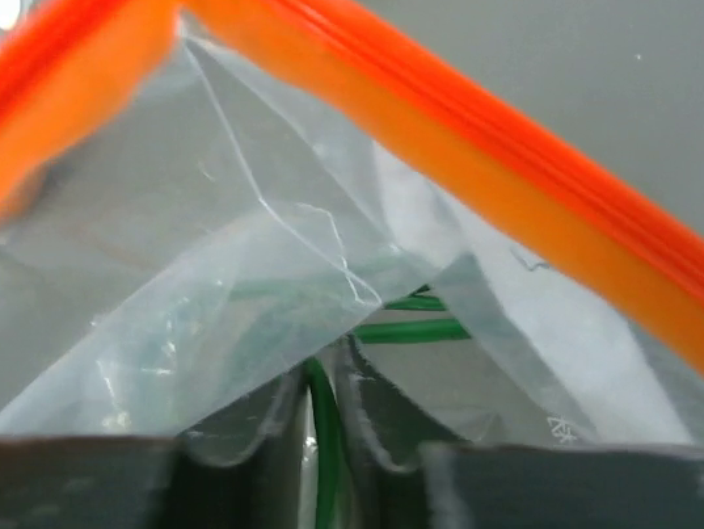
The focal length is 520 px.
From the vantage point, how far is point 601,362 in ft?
0.593

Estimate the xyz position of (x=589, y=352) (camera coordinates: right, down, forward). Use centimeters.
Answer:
(8.4, 3.1, 18.3)

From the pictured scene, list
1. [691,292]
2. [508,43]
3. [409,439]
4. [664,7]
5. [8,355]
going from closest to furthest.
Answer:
[409,439]
[691,292]
[664,7]
[508,43]
[8,355]

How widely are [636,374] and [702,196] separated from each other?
0.065m

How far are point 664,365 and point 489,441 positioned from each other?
0.063m

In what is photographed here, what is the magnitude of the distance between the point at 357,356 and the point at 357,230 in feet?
0.407

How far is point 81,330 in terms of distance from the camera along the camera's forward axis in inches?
12.09

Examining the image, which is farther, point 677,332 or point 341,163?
point 341,163

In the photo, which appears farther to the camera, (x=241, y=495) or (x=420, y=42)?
(x=420, y=42)

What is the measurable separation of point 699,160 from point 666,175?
0.43 inches

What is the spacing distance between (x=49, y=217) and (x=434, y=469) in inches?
15.45

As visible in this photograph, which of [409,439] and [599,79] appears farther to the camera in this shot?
[599,79]

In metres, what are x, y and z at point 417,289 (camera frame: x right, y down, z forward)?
(0.027, 0.010, 0.213)

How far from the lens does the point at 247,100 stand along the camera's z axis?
0.973 feet

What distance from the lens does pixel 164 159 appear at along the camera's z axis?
318 mm

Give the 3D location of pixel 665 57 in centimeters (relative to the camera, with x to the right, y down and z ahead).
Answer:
(12.1, -8.0, 20.2)

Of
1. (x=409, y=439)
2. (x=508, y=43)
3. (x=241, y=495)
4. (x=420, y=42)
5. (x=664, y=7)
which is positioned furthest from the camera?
(x=420, y=42)

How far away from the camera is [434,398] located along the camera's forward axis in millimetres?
195

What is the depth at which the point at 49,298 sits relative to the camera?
12.94 inches

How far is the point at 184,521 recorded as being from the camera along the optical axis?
0.031 meters

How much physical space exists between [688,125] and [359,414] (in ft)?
0.575

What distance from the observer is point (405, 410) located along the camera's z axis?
89 millimetres

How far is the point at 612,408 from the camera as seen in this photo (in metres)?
0.176
